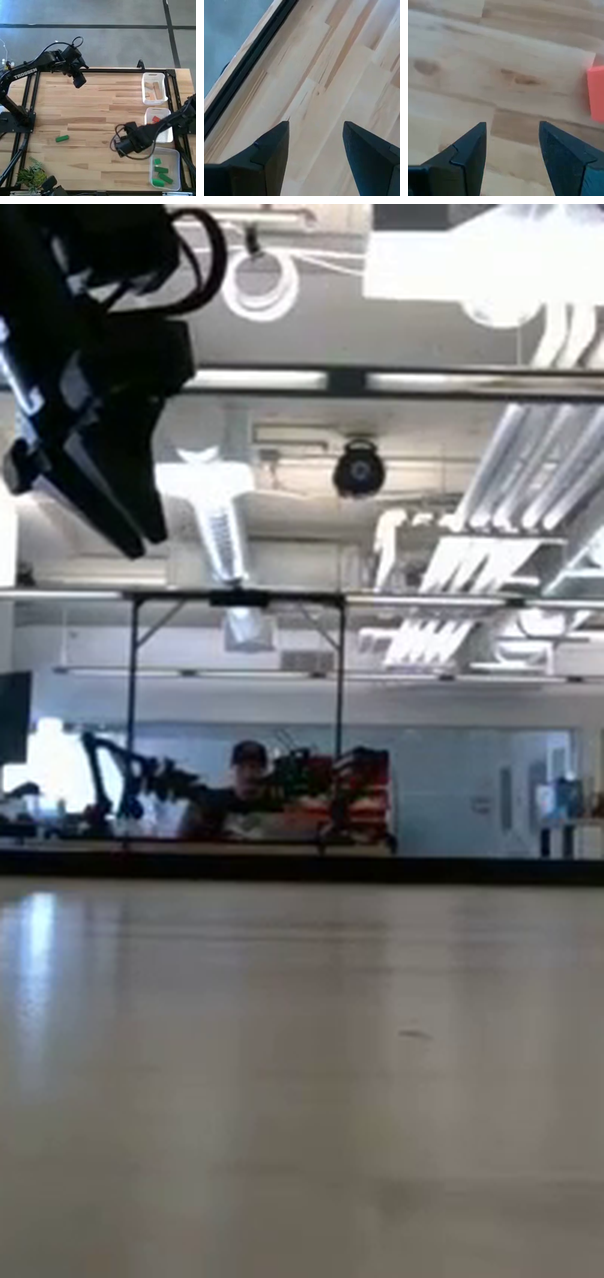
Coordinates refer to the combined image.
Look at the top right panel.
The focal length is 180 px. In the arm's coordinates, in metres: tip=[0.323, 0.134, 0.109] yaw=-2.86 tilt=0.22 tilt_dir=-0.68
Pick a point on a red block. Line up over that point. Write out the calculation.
Red block: pixel (603, 93)
Going straight down, the gripper lands at: (518, 96)
Error right in the image ≈ 0.092 m
Error up in the image ≈ 0.010 m
Image right, in the arm's axes = (cos(yaw), sin(yaw)) = (cos(-2.86), sin(-2.86)) = (-0.961, -0.278)
Image up, in the arm's axes = (-sin(yaw), cos(yaw)) = (0.278, -0.961)
Move = error right · image right + error up · image up = 0.092 · (-0.961, -0.278) + 0.010 · (0.278, -0.961) = (-0.086, -0.035) m
Goal = tip + move = (0.323, 0.134) + (-0.086, -0.035) = (0.237, 0.099) m
Distance to move = √((-0.086)² + (-0.035)²) = 0.093 m
Lined up already (within 0.02 m)? 0.093 ≥ 0.02, so no
